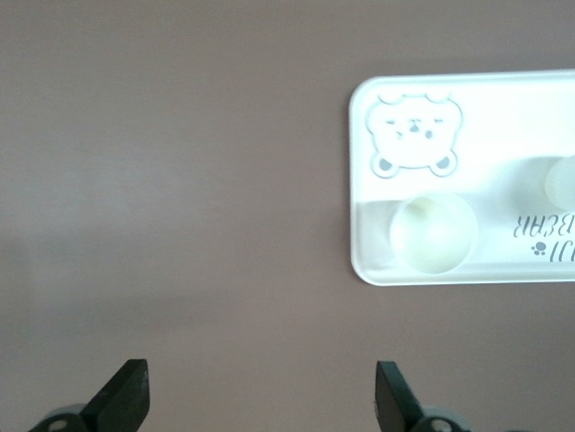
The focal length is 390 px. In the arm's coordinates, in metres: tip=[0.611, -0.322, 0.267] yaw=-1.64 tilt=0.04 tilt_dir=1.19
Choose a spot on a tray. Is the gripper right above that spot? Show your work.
Tray: at (494, 131)
Going straight down, the gripper lands at: (285, 271)
Gap right in the picture ≈ 0.228 m
Gap up in the picture ≈ 0.149 m
Picture right, in the arm's axes = (cos(yaw), sin(yaw)) = (cos(-1.64), sin(-1.64)) = (-0.069, -0.998)
Picture up, in the arm's axes = (-sin(yaw), cos(yaw)) = (0.998, -0.069)
Move = gap right · picture right + gap up · picture up = 0.228 · (-0.069, -0.998) + 0.149 · (0.998, -0.069) = (0.133, -0.238) m
New position = tip + move = (0.611, -0.322) + (0.133, -0.238) = (0.744, -0.560) m
Distance to move = √(0.133² + (-0.238)²) = 0.273 m
Lined up (within 0.02 m)? 0.273 ≥ 0.02, so no
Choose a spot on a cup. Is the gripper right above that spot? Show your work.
Cup: at (434, 225)
Going straight down, the gripper lands at: (285, 271)
Gap right in the picture ≈ 0.166 m
Gap up in the picture ≈ 0.049 m
Picture right, in the arm's axes = (cos(yaw), sin(yaw)) = (cos(-1.64), sin(-1.64)) = (-0.069, -0.998)
Picture up, in the arm's axes = (-sin(yaw), cos(yaw)) = (0.998, -0.069)
Move = gap right · picture right + gap up · picture up = 0.166 · (-0.069, -0.998) + 0.049 · (0.998, -0.069) = (0.037, -0.169) m
New position = tip + move = (0.611, -0.322) + (0.037, -0.169) = (0.648, -0.491) m
Distance to move = √(0.037² + (-0.169)²) = 0.173 m
Lined up (within 0.02 m)? 0.173 ≥ 0.02, so no
